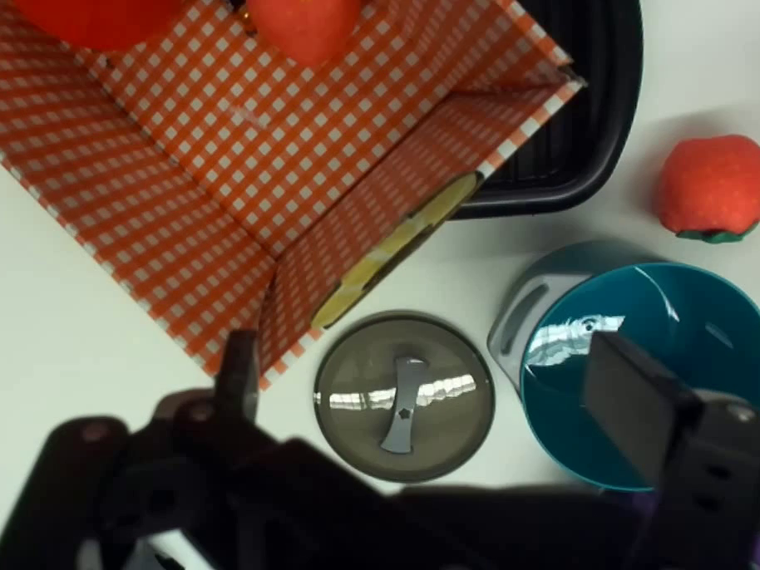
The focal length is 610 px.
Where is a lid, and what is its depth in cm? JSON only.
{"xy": [434, 425], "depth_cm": 38.7}
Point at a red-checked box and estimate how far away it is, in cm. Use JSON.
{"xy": [133, 214], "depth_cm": 27.9}
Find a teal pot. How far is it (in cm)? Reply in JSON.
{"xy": [698, 330], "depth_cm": 32.3}
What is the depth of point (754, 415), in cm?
11.4
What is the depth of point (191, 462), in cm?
10.9
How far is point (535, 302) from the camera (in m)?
0.283
